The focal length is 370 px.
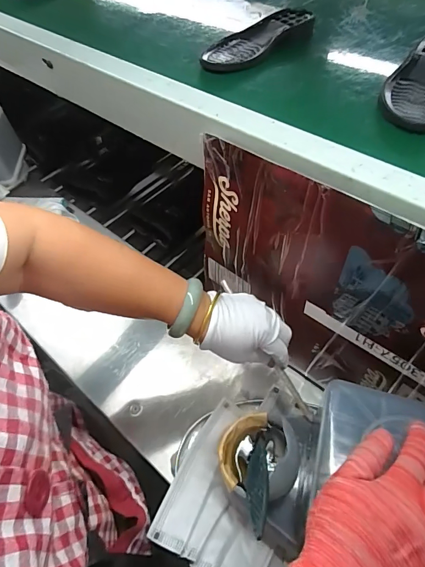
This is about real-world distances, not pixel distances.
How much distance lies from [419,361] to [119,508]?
34.2 centimetres

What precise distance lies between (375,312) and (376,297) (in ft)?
0.063

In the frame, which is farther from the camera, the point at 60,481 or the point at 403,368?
the point at 403,368

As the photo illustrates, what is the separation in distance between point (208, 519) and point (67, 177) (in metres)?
0.757

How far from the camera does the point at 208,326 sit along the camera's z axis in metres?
0.404

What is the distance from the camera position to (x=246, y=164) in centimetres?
38.4

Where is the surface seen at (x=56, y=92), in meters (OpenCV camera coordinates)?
(-0.259, -0.321, 0.587)

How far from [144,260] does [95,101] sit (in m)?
0.293

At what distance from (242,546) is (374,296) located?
0.307m

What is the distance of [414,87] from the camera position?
414 mm

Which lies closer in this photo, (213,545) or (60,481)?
(60,481)

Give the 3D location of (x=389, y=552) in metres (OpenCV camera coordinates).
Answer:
(0.118, 0.176, 0.262)

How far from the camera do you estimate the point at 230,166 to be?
40.2cm

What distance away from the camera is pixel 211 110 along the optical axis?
399mm

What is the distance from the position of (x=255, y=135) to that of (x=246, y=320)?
0.198 meters

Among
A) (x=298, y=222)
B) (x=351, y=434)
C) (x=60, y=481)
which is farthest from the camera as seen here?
(x=298, y=222)

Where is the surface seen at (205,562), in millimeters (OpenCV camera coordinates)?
(-6, 277, 402)

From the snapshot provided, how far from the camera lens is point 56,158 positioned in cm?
95.4

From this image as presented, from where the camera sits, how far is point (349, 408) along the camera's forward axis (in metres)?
0.354

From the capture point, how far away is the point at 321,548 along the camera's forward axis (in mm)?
271

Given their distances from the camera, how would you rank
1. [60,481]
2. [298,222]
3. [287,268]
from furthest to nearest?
[287,268], [298,222], [60,481]

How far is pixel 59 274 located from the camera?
359mm

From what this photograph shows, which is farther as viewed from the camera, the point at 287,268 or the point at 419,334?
the point at 287,268
